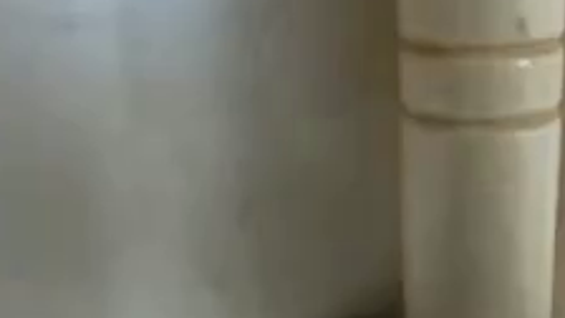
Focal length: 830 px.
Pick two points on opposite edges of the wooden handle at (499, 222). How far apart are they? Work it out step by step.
True span ≈ 1.6 cm
Edge pixels: (405, 219), (554, 224)
Span in pixels = √((554 - 405)² + (224 - 219)²) = 149 px
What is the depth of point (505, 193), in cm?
8.6
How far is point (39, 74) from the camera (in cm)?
9.2
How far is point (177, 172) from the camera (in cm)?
9.8
